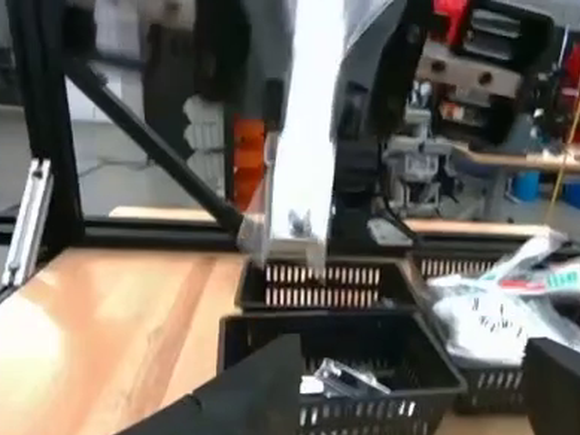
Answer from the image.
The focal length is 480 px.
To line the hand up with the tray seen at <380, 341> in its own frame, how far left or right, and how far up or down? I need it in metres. right 0.005 metres, then down 0.144 metres
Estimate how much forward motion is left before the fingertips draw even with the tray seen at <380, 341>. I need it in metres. 0.263 metres
